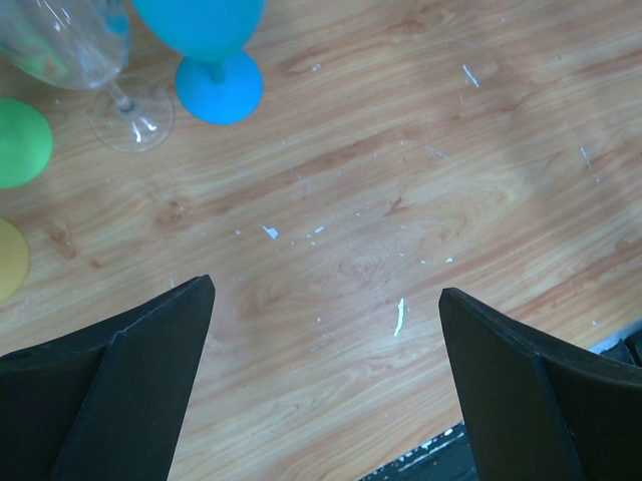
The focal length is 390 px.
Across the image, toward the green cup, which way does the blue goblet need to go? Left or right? Left
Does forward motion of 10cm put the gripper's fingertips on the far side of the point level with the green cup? No
